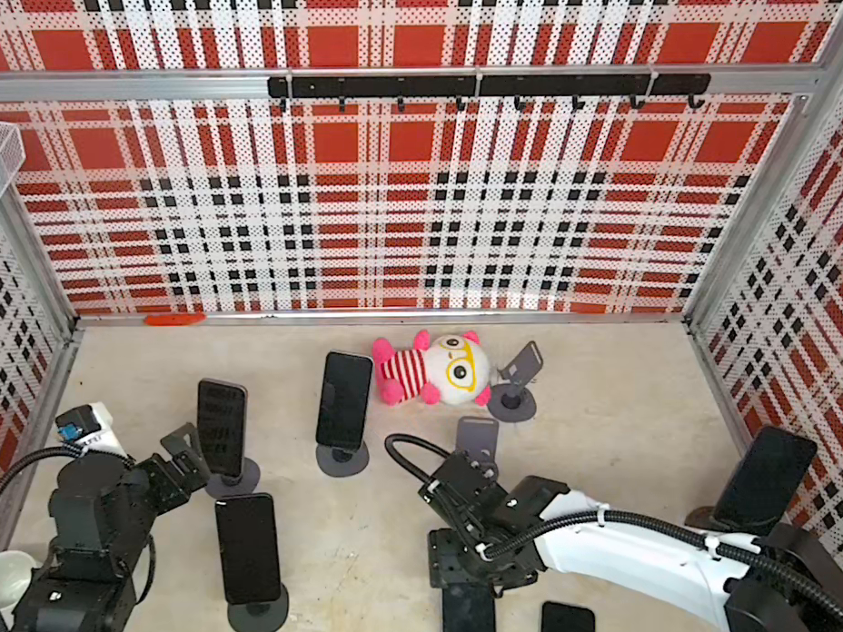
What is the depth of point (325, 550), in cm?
94.6
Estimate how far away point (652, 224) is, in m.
1.13
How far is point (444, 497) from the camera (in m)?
0.69
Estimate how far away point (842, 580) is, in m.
0.47
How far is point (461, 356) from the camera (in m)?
1.07
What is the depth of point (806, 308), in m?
0.98
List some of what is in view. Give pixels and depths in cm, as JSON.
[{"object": "black phone", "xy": [346, 384], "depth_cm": 94.6}, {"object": "grey phone stand", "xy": [477, 434], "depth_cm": 96.1}, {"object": "grey phone stand", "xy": [247, 484], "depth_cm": 101.3}, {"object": "pink striped plush toy", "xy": [454, 369], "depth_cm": 105.8}, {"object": "grey phone stand", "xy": [246, 617], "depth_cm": 88.3}, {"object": "grey phone stand", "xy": [333, 460], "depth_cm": 103.8}]
